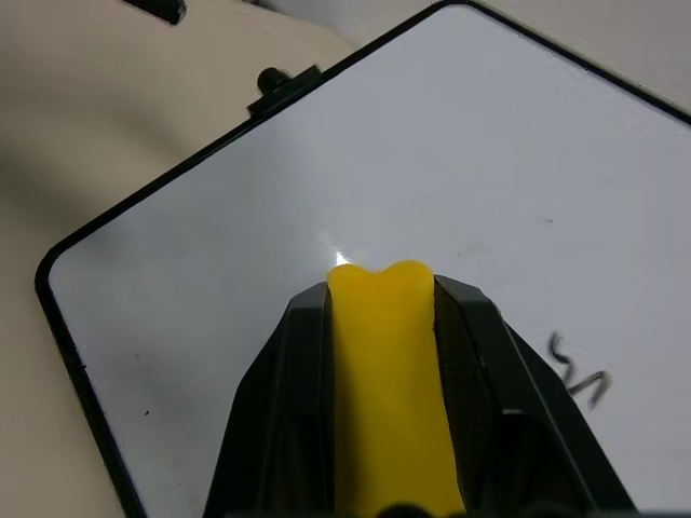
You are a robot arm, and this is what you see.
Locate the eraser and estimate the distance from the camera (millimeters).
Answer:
(388, 379), 89 millimetres
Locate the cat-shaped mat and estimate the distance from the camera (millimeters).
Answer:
no cat-shaped mat visible
